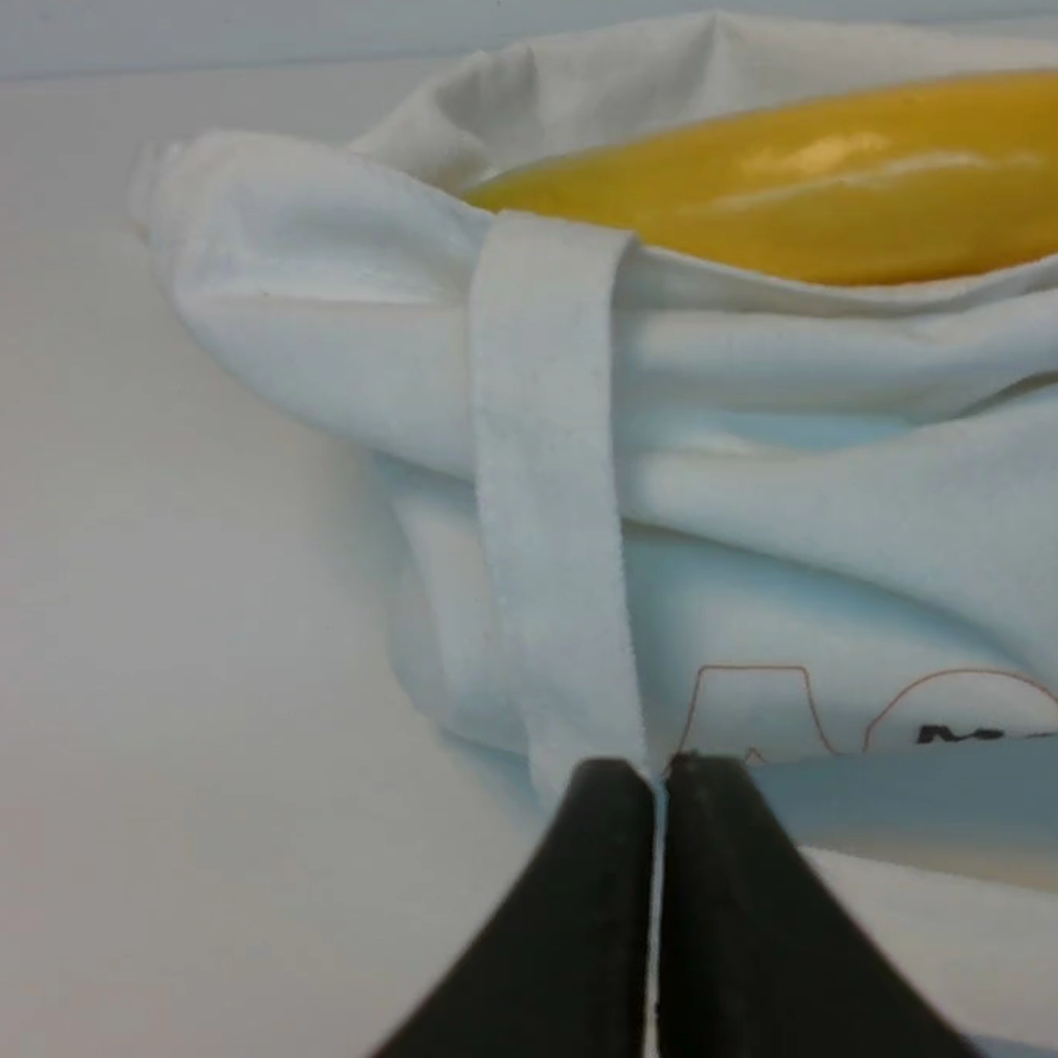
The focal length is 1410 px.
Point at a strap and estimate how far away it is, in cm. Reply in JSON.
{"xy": [541, 334], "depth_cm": 21.3}
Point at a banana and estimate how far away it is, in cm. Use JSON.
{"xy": [917, 182], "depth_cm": 24.4}
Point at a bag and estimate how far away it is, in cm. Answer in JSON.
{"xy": [931, 514], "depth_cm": 22.4}
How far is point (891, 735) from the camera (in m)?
0.241
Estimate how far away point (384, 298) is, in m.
0.244
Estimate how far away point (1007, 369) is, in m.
0.227
